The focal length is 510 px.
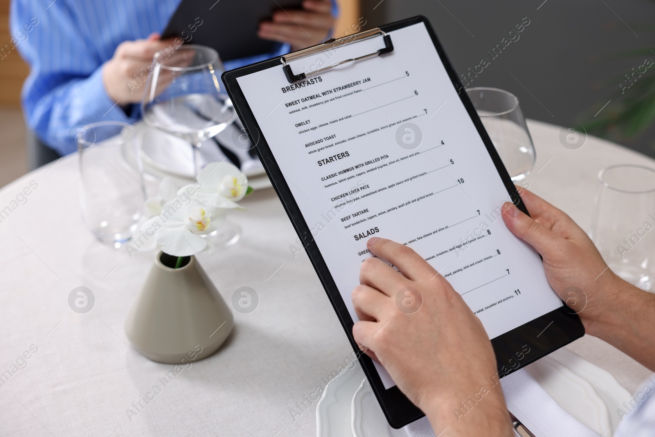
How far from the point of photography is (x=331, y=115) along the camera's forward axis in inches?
22.2

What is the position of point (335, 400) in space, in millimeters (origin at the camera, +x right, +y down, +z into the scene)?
(9, 192, 542)

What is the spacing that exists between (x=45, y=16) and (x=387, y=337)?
131cm

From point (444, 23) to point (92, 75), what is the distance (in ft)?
4.72

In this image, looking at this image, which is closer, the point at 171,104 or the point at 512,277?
the point at 512,277

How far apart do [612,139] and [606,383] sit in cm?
183

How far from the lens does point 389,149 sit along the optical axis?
22.7 inches

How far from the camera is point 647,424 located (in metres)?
0.38

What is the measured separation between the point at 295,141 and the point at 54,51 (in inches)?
43.8

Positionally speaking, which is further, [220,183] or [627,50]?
[627,50]

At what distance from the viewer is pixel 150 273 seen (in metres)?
0.60

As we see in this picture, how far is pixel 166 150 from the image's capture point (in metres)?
0.99

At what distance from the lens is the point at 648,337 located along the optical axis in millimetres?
608

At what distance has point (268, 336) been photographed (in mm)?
668

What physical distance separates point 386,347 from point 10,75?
3111mm

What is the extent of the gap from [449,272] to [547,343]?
13 cm

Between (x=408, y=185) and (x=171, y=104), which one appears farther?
(x=171, y=104)

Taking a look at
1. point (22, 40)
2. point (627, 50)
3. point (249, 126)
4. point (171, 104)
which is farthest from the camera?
point (627, 50)

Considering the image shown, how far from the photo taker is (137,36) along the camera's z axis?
4.73 feet

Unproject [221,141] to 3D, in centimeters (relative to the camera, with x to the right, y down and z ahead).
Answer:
(-21, -15, 101)

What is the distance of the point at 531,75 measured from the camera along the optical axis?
2.07 meters

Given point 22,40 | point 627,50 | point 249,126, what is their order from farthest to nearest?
point 627,50
point 22,40
point 249,126

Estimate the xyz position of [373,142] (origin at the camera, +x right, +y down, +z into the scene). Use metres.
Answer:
(0.05, -0.08, 0.57)
